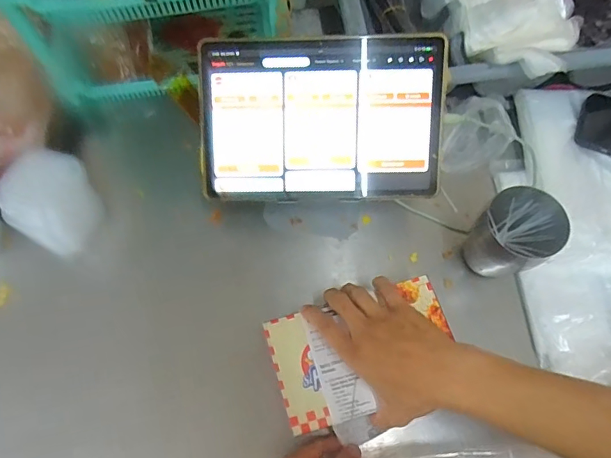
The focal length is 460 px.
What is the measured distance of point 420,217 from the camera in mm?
574

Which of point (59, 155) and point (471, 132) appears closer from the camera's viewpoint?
point (59, 155)

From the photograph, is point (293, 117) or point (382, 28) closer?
point (293, 117)

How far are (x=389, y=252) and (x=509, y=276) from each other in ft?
0.439

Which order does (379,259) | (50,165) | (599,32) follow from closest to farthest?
(50,165), (379,259), (599,32)

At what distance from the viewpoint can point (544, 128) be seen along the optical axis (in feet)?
1.921

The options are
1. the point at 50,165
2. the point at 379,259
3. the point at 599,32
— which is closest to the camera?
the point at 50,165

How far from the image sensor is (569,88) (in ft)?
2.054

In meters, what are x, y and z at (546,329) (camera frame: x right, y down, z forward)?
(0.255, 0.106, 0.517)

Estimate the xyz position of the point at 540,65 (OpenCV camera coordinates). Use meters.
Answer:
(0.249, -0.175, 0.516)

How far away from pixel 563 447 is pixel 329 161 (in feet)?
1.054

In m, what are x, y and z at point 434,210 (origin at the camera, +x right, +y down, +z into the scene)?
(0.154, -0.023, 0.577)

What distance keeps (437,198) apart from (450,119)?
10.8cm

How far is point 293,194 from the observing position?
1.692 feet

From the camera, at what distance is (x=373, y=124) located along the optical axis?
502mm

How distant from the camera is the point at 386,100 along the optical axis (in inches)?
19.61

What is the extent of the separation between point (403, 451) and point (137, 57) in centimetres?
58.1

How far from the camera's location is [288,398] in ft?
1.438

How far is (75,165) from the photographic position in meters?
0.496

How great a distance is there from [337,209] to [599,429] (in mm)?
326

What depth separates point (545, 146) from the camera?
57.4 centimetres

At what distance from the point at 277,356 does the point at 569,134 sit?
0.444 m

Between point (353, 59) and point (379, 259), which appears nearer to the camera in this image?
point (353, 59)
